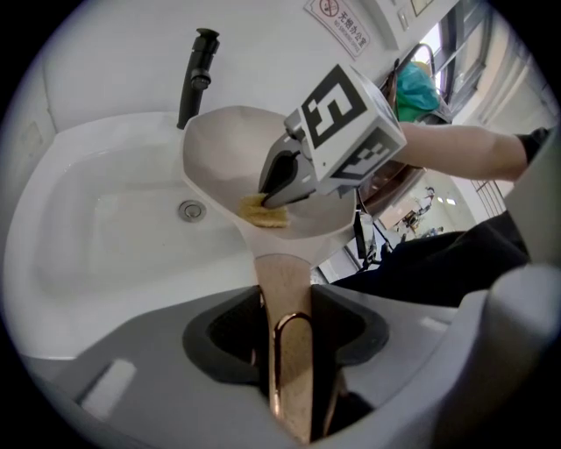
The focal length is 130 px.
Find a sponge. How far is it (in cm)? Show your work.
Location: (260, 214)
Edge pixels: (242, 199), (286, 226)
Span in the image = sqrt((286 - 242)^2 + (226 - 199)^2) = 52 px
True span ≈ 8.3 cm
Distance from the camera = focal length * true span / span in the image = 130 * 8.3 / 52 = 20.8 cm
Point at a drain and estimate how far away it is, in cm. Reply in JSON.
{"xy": [189, 208], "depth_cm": 27.1}
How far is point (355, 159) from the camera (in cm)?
8.4
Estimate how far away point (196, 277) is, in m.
0.21
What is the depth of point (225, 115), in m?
0.20
